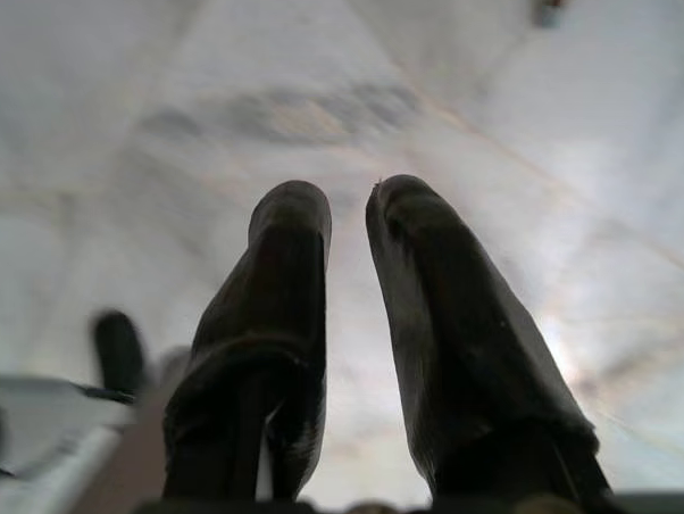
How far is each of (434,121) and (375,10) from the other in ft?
0.539

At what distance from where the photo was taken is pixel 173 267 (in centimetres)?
63.8

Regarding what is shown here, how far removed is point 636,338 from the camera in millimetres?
666

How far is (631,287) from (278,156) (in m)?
0.534

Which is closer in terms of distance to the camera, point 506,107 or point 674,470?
point 506,107

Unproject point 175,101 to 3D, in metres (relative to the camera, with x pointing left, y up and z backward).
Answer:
(0.226, 0.211, -0.621)

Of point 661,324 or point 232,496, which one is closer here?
point 232,496

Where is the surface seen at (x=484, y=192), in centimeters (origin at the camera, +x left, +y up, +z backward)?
(-19.8, 8.9, -63.4)

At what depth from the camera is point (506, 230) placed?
25.30 inches

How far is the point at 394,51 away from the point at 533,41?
0.186 meters

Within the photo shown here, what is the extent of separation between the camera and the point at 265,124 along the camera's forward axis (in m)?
0.620

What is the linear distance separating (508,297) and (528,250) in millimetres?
612

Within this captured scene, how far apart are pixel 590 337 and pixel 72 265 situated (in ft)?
2.459

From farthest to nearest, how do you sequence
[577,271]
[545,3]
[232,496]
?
[577,271], [545,3], [232,496]

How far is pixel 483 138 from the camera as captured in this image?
24.57 inches

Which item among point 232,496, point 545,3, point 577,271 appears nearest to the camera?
point 232,496

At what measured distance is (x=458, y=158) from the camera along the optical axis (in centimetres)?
62.7

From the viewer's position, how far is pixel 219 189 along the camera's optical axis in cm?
62.9

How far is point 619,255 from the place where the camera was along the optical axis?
0.650m

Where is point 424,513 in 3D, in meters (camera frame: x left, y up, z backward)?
(-0.011, -0.034, -0.061)

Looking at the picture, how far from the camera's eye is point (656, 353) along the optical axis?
668 mm

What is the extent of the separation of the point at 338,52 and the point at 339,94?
0.055 metres

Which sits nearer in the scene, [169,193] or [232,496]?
[232,496]
